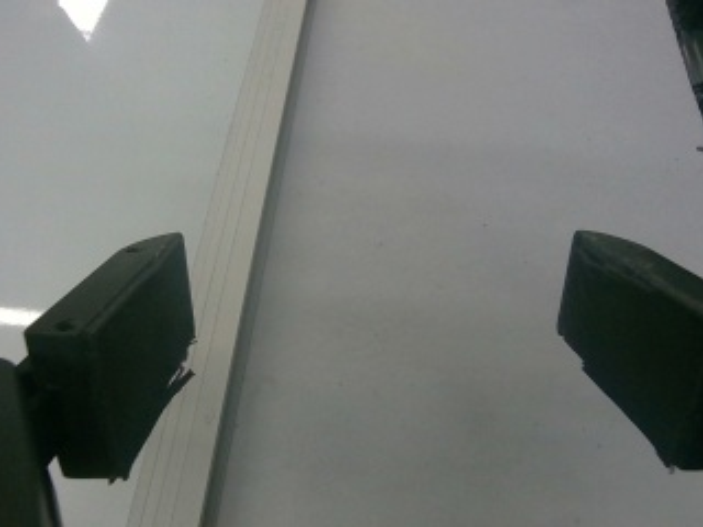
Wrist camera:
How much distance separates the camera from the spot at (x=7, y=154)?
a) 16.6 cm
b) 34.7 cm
a
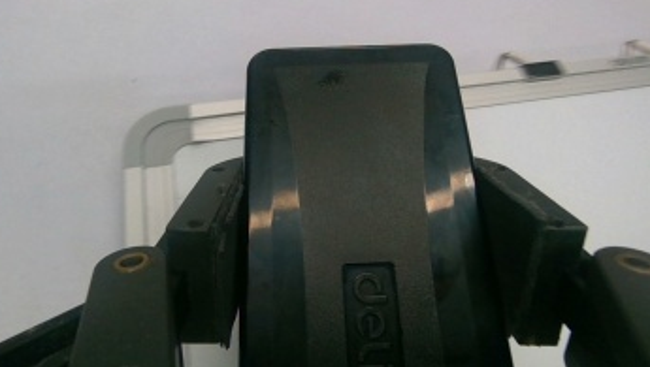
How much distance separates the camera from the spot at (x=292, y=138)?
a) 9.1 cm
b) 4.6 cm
a
